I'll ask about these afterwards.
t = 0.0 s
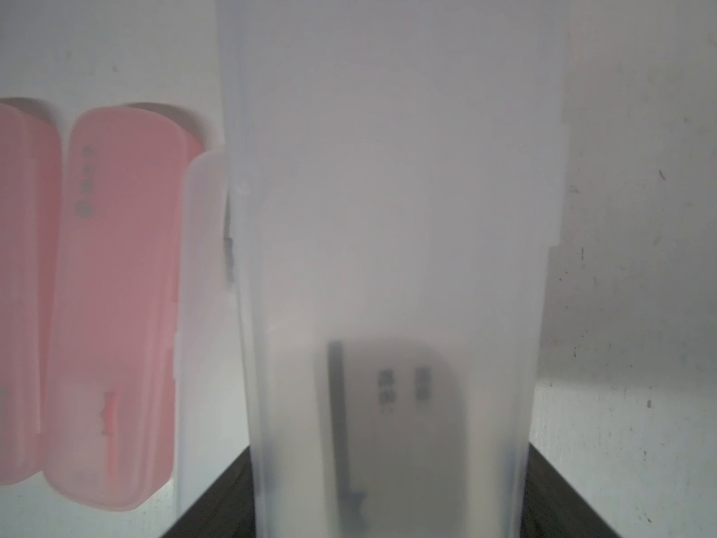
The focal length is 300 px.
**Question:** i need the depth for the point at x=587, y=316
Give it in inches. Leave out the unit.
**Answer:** 6.1

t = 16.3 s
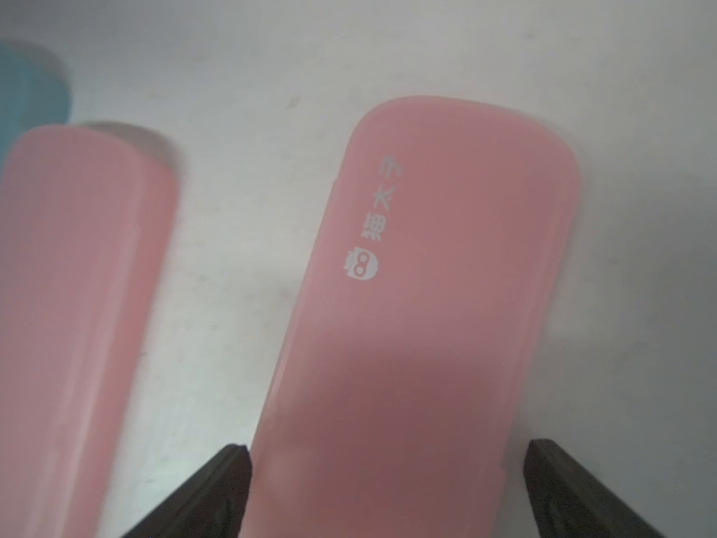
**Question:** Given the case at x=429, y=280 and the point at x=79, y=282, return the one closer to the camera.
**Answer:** case at x=429, y=280

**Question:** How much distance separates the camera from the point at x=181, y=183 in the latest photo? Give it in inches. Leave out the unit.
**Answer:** 5.1

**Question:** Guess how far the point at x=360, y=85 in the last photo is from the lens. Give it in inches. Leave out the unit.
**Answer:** 4.8

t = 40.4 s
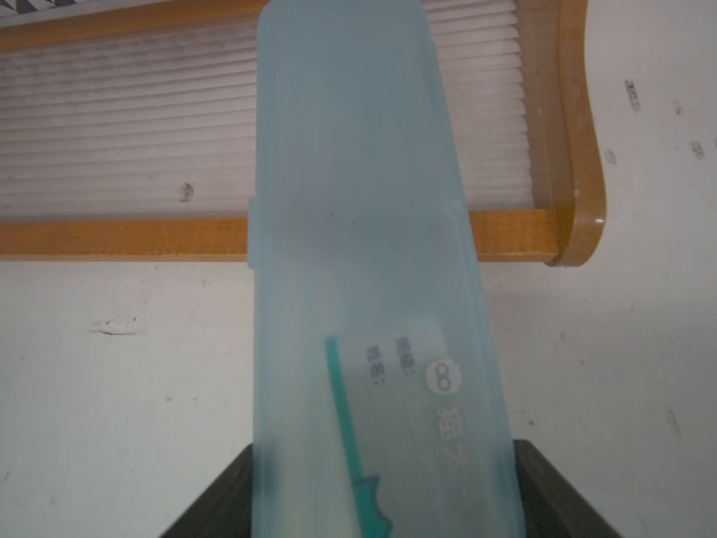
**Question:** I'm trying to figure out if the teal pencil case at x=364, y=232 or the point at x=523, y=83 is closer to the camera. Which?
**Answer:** teal pencil case at x=364, y=232

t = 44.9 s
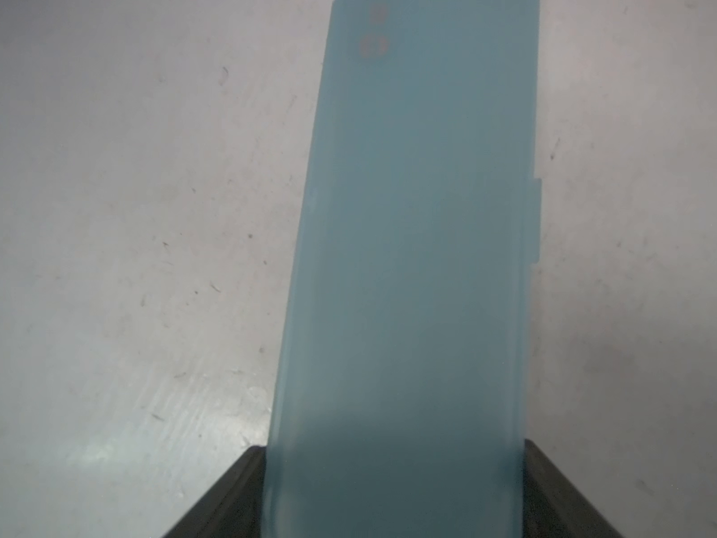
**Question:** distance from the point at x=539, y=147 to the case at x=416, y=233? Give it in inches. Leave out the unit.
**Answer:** 2.3

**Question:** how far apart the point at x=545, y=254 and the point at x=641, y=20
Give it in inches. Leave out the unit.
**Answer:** 4.0

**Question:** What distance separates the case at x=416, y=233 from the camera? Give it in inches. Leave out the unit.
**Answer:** 4.2

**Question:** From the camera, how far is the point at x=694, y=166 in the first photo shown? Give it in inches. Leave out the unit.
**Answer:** 5.9

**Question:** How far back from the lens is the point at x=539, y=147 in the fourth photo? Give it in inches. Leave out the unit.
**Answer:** 4.5

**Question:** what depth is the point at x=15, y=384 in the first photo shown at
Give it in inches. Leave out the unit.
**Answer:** 7.6

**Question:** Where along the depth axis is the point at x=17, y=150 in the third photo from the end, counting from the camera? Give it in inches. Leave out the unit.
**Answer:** 5.7

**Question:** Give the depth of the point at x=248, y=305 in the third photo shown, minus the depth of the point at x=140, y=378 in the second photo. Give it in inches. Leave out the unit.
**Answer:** 1.5

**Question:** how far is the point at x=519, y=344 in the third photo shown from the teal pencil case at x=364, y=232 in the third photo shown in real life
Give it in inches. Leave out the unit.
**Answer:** 3.5

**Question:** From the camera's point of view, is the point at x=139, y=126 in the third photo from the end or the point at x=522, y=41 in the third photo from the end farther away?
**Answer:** point at x=139, y=126 in the third photo from the end

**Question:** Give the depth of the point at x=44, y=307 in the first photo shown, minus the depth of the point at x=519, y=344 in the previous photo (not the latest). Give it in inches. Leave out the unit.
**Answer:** 2.3

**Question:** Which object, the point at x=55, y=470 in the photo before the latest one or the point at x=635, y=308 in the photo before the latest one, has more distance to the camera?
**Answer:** point at x=55, y=470 in the photo before the latest one

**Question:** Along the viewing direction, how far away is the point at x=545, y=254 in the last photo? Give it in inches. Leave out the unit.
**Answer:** 4.2

